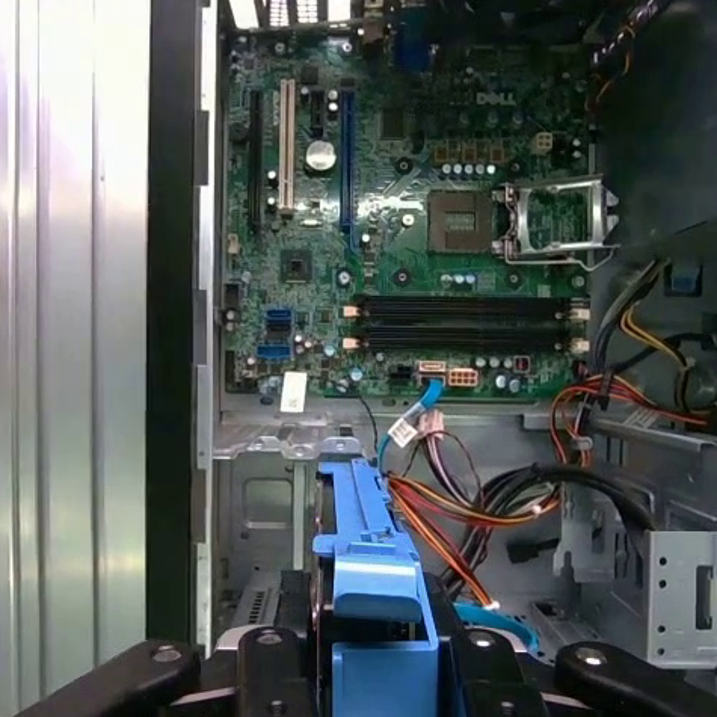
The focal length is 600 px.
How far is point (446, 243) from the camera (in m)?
0.402
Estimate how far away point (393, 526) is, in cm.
16.1
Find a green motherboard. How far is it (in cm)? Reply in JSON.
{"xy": [367, 165], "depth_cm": 40.3}
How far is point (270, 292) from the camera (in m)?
0.405
